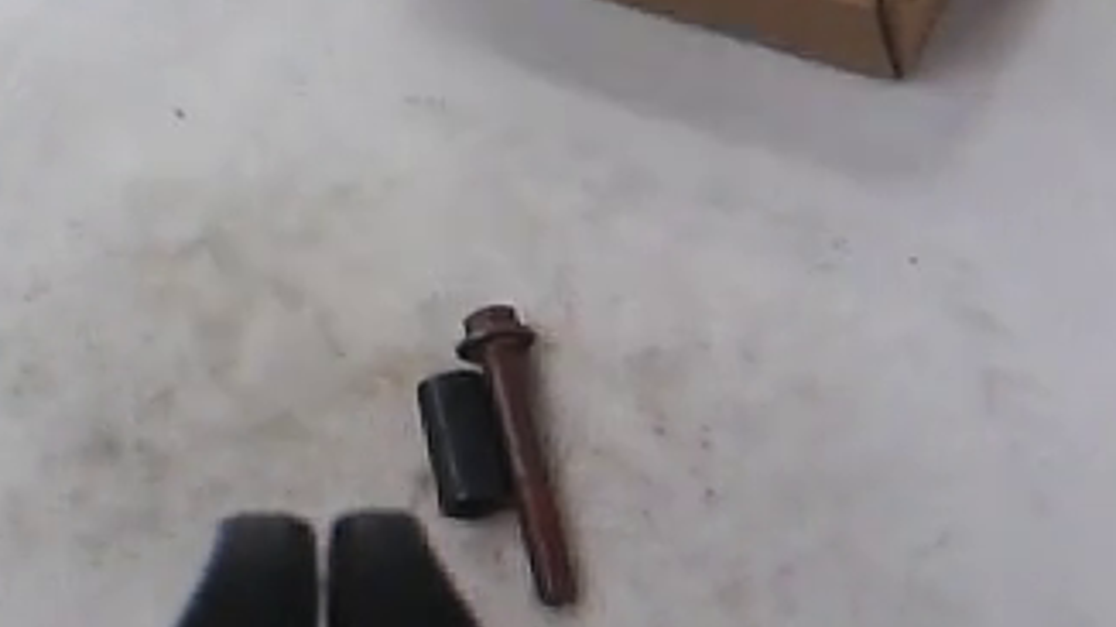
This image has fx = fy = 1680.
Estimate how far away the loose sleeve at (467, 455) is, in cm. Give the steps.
Real size ~ 3.7 cm
Opposite edges: (449, 370), (481, 517)
Size in pixels = sqrt((481 - 449)**2 + (517 - 370)**2) = 150 px
Distance from the camera = focal length * real size / size in pixels = 1680 * 3.7 / 150 = 41.4 cm
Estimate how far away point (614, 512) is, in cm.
40.6
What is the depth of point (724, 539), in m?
0.393
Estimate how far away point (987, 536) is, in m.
0.372
